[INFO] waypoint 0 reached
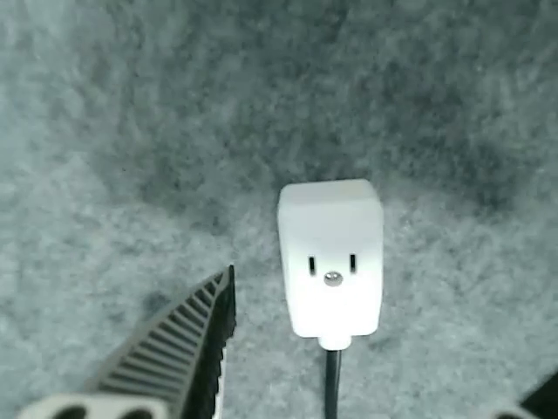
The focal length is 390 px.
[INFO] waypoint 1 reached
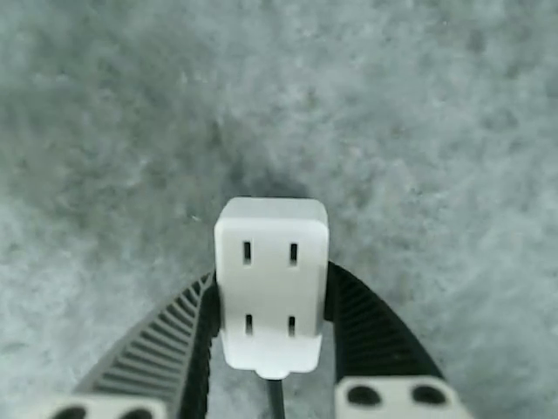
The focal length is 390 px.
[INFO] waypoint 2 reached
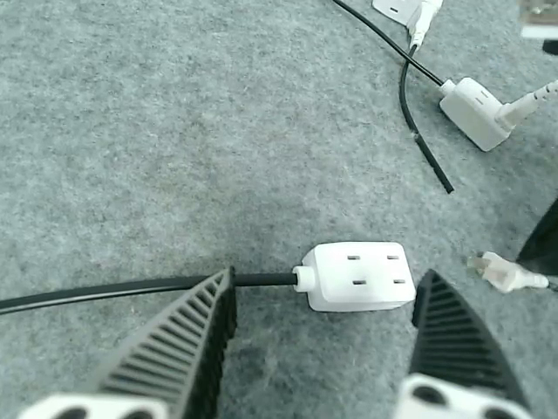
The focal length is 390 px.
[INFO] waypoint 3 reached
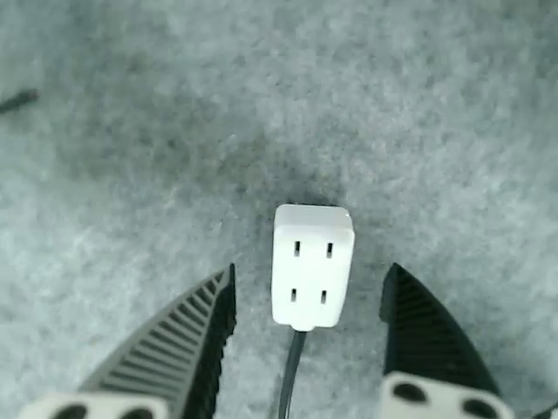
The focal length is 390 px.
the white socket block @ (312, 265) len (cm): 5
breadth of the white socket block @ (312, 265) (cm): 3
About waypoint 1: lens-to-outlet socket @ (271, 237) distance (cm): 10
